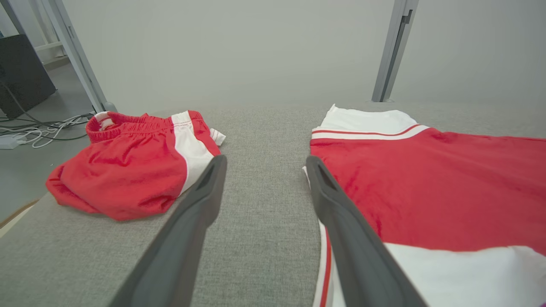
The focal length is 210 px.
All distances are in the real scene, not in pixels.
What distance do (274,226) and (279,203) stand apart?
0.98 inches

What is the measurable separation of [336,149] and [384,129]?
8.6cm

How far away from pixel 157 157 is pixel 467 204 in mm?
316

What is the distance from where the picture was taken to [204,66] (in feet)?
2.214

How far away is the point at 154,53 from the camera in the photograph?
0.665 m

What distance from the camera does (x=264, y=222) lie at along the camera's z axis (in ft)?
0.621

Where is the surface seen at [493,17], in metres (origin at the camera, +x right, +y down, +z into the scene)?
(0.608, -0.364, 0.528)

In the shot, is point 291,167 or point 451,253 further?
point 291,167

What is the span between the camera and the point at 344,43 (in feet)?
1.965

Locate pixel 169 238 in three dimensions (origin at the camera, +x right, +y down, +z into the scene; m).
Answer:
(-0.032, 0.028, 0.064)

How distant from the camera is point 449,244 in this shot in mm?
157

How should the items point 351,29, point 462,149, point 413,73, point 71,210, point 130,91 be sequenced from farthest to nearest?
point 130,91 > point 413,73 > point 351,29 > point 462,149 > point 71,210

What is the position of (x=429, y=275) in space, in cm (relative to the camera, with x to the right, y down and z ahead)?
(10.8, 8.7, 13.8)

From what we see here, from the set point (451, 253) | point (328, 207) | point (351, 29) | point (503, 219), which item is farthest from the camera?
point (351, 29)

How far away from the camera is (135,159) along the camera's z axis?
0.226 metres

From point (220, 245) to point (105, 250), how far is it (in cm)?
10.5

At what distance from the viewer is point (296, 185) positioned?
0.727 ft

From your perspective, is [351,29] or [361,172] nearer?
[361,172]

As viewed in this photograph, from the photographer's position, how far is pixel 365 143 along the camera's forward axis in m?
0.262

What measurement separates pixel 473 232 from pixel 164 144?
310 millimetres

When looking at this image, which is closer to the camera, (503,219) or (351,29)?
(503,219)

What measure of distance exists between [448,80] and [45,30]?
12.042 ft

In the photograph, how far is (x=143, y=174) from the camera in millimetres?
200
